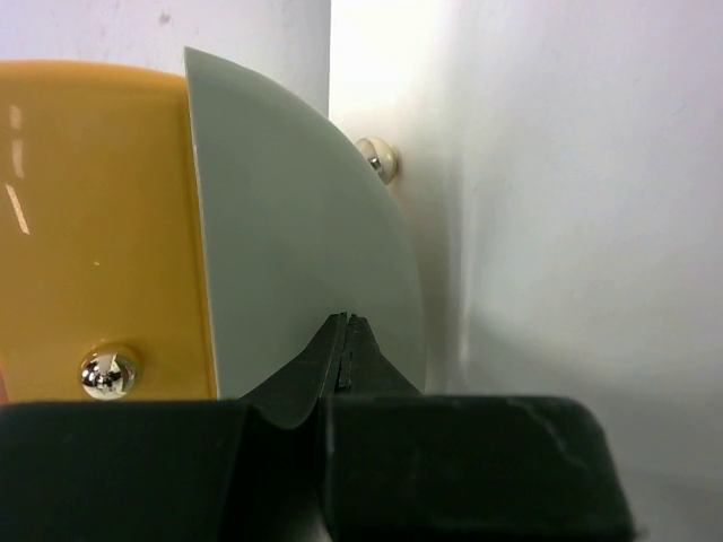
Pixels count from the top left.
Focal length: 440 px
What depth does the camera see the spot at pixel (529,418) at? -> 3.3 centimetres.
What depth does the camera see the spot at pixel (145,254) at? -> 13.9 centimetres.
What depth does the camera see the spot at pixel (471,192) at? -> 15.4 centimetres.
